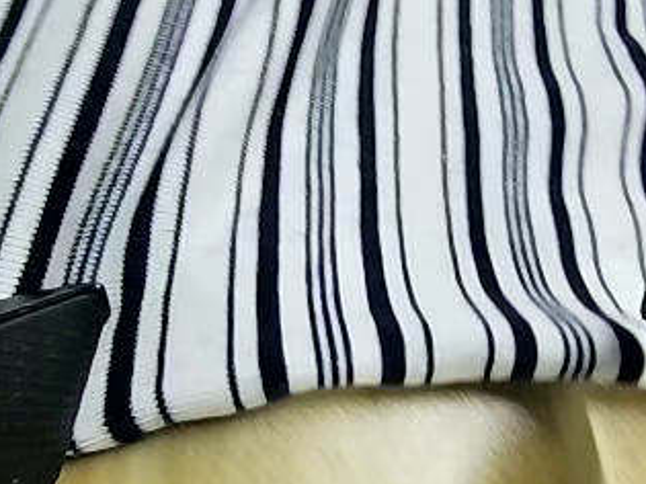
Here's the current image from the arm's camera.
What depth would a depth sensor at the camera report for the surface at <579, 429>? Reply in plain English. -> The camera sees the surface at <579, 429> at a depth of 11.1 centimetres.
Farther one, the surface at <150, 460> or the surface at <413, 54>? Reply in plain English. -> As for the surface at <150, 460> and the surface at <413, 54>, the farther away is the surface at <413, 54>.
Looking at this photo, what's the depth of the hem near <349, 351>? Reply in plain English. -> The hem near <349, 351> appears at a camera distance of 11.3 centimetres.
Work out how far the surface at <247, 181> is from the camera's viewpoint. Reply in plain English. -> In camera coordinates, the surface at <247, 181> has a depth of 12.6 centimetres.
Compute the norm of the vector from the hem near <349, 351> to the surface at <247, 181>. Reply in plain English. -> Measured in 3D, the distance from the hem near <349, 351> to the surface at <247, 181> is 4.0 centimetres.
depth of the surface at <606, 197>
Reply in plain English. -> The camera sees the surface at <606, 197> at a depth of 13.0 centimetres.
Looking at this photo, what's the depth of the surface at <72, 353>? Reply in plain English. -> From the lens, the surface at <72, 353> is about 9.2 centimetres away.
Distance of the surface at <150, 460> relative to the surface at <413, 54>? Reply in plain English. -> Measured in 3D, the distance from the surface at <413, 54> to the surface at <150, 460> is 10.1 centimetres.
